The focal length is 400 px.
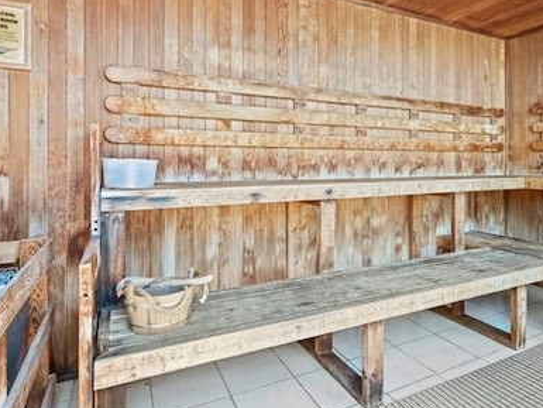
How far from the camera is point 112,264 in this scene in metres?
1.96

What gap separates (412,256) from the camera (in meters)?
3.08

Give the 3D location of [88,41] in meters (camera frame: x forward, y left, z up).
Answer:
(2.24, 0.95, 0.86)

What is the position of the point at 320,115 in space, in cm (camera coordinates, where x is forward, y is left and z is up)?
(273, -35, 62)

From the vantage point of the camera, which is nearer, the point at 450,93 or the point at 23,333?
the point at 23,333

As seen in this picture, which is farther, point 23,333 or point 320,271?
point 320,271

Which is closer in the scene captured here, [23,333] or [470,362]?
[23,333]

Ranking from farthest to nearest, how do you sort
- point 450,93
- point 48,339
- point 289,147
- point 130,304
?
point 450,93 → point 289,147 → point 48,339 → point 130,304

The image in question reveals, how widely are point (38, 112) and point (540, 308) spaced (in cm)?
355

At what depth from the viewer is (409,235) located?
323cm

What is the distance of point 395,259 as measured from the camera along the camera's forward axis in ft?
10.6

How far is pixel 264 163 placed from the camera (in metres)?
2.63

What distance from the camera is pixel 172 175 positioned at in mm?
2417

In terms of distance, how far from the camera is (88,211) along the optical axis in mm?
2297

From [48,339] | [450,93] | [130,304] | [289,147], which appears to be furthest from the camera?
[450,93]

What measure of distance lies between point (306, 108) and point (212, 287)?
1.32 m

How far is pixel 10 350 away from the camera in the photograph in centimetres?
165

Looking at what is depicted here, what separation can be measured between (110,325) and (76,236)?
78 centimetres

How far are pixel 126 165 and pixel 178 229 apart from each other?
0.70 m

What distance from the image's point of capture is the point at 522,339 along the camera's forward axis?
2298mm

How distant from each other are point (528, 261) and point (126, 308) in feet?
7.48

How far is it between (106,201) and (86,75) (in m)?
0.87

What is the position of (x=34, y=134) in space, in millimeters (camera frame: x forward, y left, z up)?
(2194, 1176, 356)
